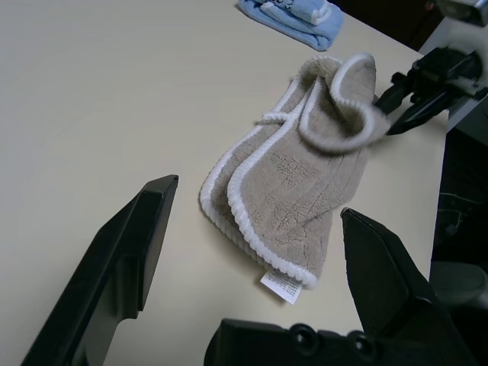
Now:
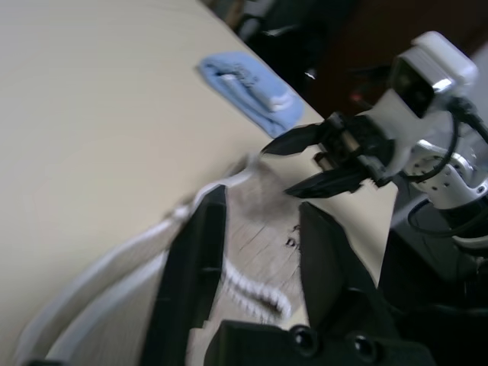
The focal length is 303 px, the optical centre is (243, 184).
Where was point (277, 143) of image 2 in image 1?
moved
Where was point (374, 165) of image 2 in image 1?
moved
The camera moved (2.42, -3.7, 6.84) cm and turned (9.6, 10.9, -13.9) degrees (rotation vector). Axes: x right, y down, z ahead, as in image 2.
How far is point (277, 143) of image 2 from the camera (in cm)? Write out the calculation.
In image 1: it moved, so can't triangulate
Depth ≈ 30.0 cm
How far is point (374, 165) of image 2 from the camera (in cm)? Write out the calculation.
In image 1: it moved, so can't triangulate
Depth ≈ 28.4 cm
